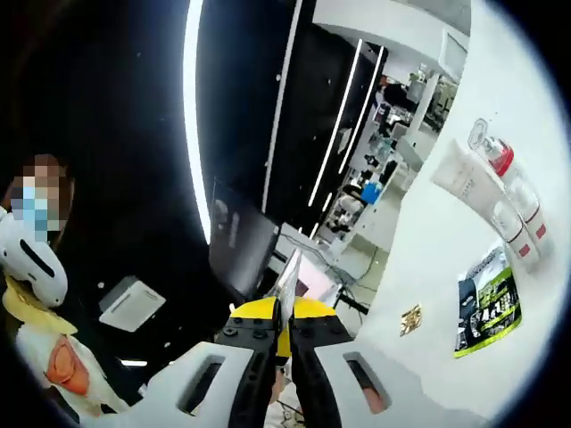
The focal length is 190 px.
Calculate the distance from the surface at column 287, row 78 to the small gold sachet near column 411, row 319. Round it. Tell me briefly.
About 3.3 meters apart.

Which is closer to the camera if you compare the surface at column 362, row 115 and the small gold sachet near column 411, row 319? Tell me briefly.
The small gold sachet near column 411, row 319, I think.

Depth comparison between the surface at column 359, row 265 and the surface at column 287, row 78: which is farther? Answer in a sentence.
I think the surface at column 359, row 265.

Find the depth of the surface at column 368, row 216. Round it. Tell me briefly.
2.7 meters from the camera.

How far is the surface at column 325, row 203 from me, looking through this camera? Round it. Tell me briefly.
About 6.3 meters from the camera.

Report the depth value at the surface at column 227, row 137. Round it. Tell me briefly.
Approximately 2.4 meters.

